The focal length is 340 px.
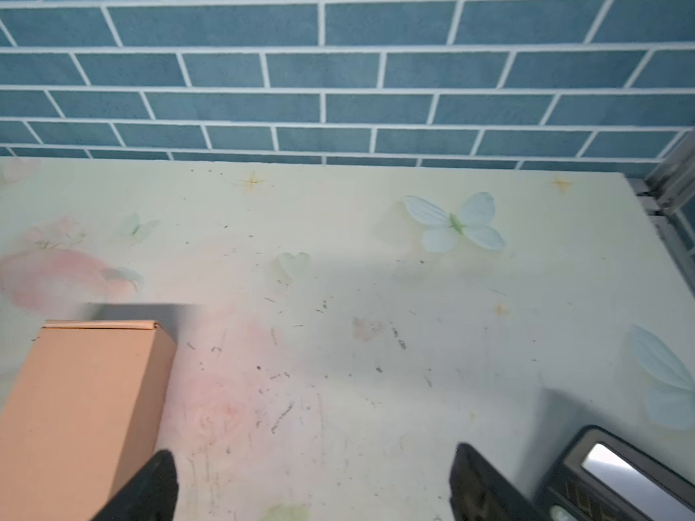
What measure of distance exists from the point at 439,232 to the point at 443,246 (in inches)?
0.72

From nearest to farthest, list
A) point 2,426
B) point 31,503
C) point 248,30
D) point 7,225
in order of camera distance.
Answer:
point 31,503 < point 2,426 < point 248,30 < point 7,225

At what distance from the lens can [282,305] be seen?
0.34m

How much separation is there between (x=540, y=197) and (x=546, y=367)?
0.666ft

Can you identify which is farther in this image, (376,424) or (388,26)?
(388,26)

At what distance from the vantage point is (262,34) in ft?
1.13

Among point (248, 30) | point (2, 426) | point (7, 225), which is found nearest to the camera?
point (2, 426)

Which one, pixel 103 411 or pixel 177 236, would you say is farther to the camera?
pixel 177 236

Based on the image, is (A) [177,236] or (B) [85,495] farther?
(A) [177,236]

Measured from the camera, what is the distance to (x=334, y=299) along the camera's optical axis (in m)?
0.34

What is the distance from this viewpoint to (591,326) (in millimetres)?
346

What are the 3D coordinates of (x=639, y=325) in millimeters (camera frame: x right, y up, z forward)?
(268, -57, 349)

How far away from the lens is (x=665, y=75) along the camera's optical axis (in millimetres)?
387

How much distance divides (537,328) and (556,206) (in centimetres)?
16.1

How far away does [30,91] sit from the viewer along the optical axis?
38.7cm

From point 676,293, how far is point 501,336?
0.605 feet

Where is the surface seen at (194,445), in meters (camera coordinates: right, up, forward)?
(-0.127, -0.142, 0.262)

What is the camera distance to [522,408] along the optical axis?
298 mm

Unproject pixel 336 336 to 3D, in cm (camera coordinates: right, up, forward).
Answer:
(-1.2, -6.8, 32.3)

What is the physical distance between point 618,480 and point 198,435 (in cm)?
30.2

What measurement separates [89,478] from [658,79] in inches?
23.79

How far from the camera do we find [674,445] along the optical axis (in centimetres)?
29.1

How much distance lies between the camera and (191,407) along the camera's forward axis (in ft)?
0.91
